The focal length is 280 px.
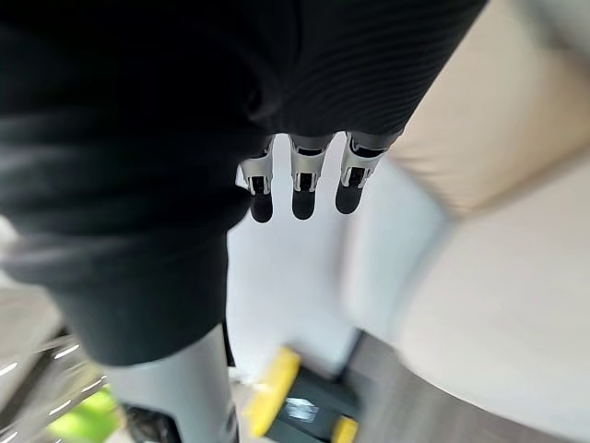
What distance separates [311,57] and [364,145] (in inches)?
2.19

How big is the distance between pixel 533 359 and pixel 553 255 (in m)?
0.155

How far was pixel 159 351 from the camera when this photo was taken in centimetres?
6.2

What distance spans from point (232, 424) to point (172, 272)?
5.6cm

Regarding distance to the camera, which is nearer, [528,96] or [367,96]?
[367,96]

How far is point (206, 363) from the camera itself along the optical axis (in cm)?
6.9

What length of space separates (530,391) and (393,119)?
0.449 metres

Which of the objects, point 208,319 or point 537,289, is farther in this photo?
point 537,289

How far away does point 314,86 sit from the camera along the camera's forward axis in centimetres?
6.1

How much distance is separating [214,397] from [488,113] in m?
0.628

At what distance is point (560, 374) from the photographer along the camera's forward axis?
0.316 meters

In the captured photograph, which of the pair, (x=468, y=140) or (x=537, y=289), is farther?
(x=468, y=140)

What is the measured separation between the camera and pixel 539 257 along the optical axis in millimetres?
416

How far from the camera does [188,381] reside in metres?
0.067

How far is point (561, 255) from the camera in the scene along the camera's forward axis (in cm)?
38.6

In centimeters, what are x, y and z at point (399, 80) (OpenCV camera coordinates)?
(2.5, -3.4, 6.3)

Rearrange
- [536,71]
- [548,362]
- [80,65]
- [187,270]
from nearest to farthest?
[80,65], [187,270], [548,362], [536,71]

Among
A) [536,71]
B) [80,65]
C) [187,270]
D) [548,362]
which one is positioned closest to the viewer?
[80,65]

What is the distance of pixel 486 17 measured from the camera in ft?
1.534

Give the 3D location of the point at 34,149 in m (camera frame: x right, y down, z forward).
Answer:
(-0.038, -0.013, 0.042)

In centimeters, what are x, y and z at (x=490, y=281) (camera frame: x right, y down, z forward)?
(34.8, 8.4, 47.5)

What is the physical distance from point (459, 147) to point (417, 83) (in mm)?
608

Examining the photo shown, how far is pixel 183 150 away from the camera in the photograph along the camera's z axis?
0.049 metres
